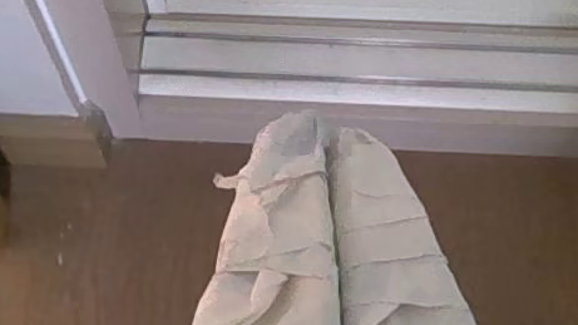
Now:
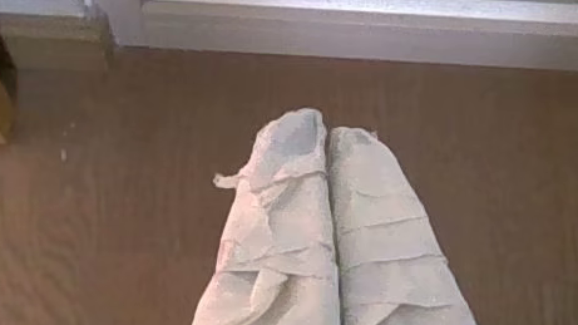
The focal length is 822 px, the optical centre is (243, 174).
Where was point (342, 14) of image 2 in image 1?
[351, 107]
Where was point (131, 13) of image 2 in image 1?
[128, 109]
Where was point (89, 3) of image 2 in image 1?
[84, 101]
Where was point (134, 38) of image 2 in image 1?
[133, 131]
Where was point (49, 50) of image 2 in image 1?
[43, 149]
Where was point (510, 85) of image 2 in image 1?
[529, 176]
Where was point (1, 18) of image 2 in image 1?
out of view
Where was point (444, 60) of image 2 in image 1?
[459, 150]
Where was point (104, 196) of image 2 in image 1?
[103, 304]
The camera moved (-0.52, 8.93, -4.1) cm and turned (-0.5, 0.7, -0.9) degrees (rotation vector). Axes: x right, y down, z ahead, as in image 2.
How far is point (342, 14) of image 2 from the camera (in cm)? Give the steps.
Same point in image 1: (351, 107)
Lens distortion: small
With the camera's turn undone = (351, 107) rotated by (0.5, -0.7, 0.9) degrees = (342, 102)
Shift in y = 102 - 14 = 88 px
Pixels from centre = 102 - 174 = -72 px
Depth = (focal length * move down - pixels from centre * move ahead) / shift = (822 * 8.93 - (-72) * (-4.1)) / 88 = (7340.46 - 295.2) / 88 = 7045.26 / 88 = 80.1 cm
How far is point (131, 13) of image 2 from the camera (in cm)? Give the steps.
Same point in image 1: (128, 109)
Lens distortion: small
With the camera's turn undone = (128, 109) rotated by (0.5, -0.7, 0.9) degrees = (119, 100)
Shift in y = 100 - 13 = 87 px
Pixels from centre = 100 - 174 = -74 px
Depth = (focal length * move down - pixels from centre * move ahead) / shift = (822 * 8.93 - (-74) * (-4.1)) / 87 = (7340.46 - 303.4) / 87 = 7037.06 / 87 = 80.9 cm
